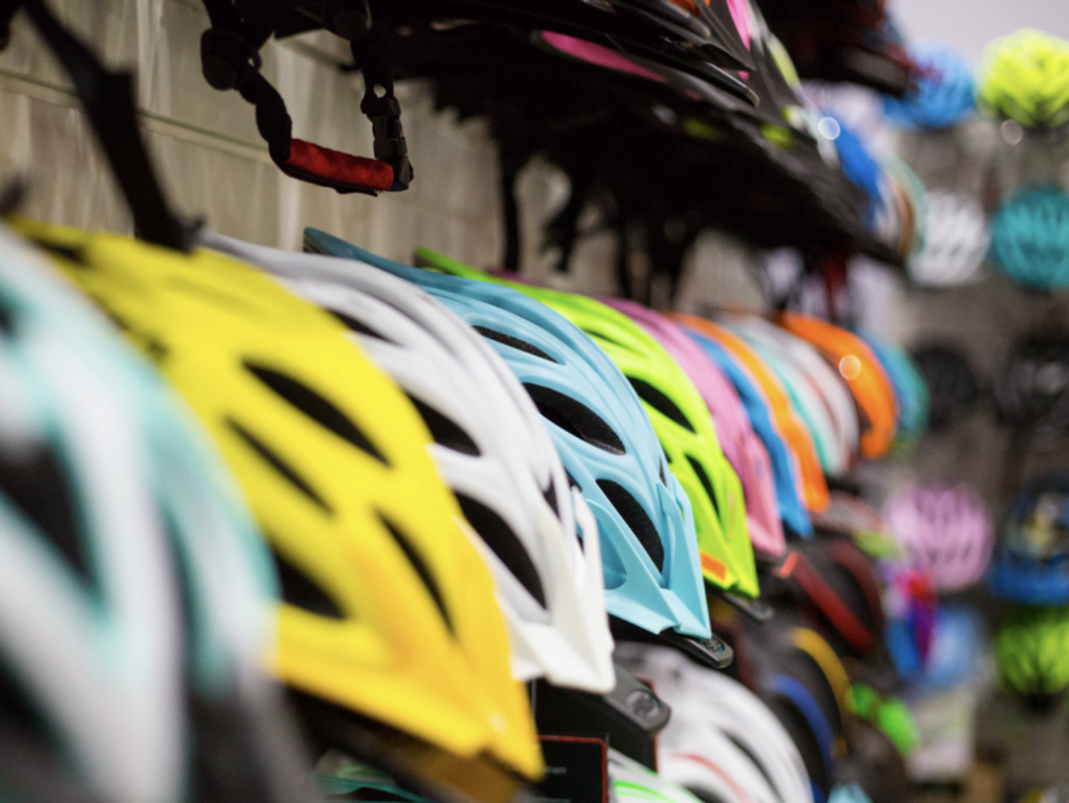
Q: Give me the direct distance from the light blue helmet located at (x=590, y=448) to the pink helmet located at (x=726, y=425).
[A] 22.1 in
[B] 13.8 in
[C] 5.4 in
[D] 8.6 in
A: [D] 8.6 in
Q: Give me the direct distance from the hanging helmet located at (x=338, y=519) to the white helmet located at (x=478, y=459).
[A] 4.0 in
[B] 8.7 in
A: [A] 4.0 in
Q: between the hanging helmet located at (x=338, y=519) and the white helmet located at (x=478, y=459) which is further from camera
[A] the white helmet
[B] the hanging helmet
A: [A] the white helmet
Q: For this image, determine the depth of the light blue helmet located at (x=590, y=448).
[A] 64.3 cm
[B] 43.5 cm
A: [A] 64.3 cm
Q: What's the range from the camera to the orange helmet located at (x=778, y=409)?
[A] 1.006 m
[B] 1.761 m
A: [A] 1.006 m
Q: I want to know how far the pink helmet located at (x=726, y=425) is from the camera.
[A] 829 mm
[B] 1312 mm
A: [A] 829 mm
